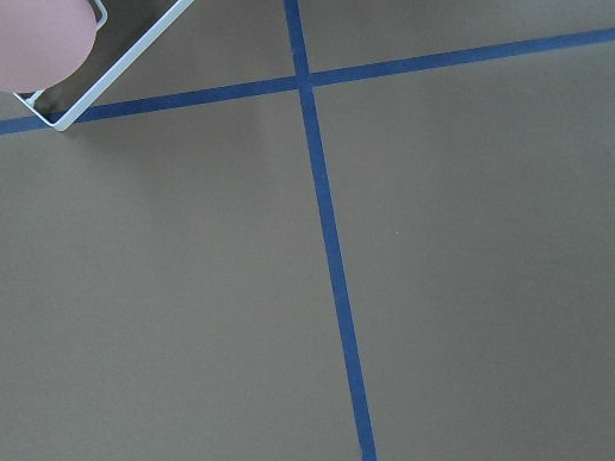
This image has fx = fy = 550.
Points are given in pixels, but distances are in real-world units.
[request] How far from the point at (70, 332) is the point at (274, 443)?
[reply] Around 0.154 m, point to point.
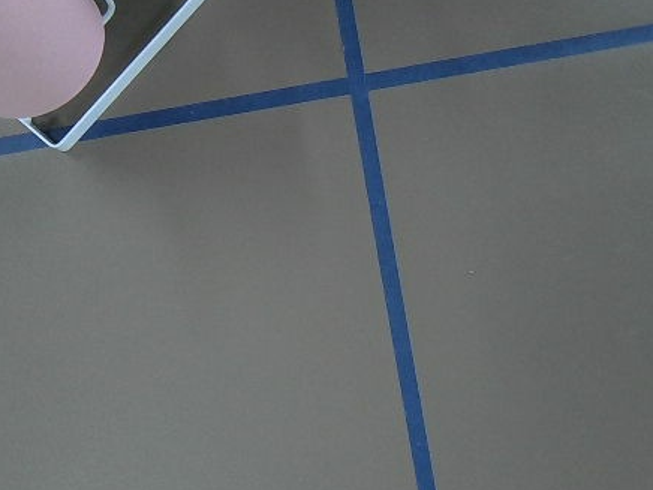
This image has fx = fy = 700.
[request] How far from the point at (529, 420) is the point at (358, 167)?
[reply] Around 0.172 m, point to point.
